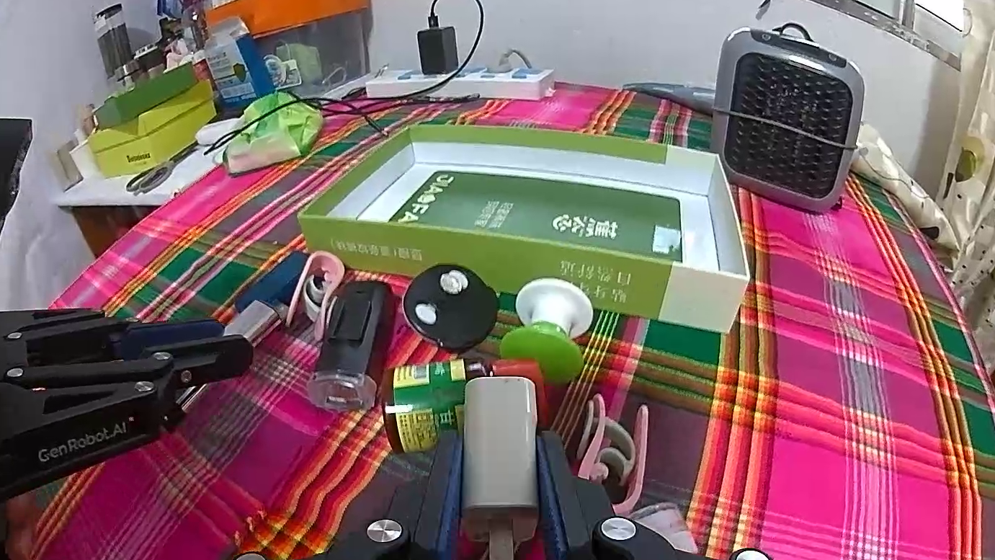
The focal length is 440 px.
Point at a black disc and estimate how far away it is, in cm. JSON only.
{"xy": [451, 305], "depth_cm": 19.8}
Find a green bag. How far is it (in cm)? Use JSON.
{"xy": [278, 128], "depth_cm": 37.7}
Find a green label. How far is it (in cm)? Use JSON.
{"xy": [426, 406], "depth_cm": 14.3}
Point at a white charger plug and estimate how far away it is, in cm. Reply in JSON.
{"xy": [501, 449], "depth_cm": 10.9}
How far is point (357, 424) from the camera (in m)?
0.175
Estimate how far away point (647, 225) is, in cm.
26.2
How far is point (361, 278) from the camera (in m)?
0.244
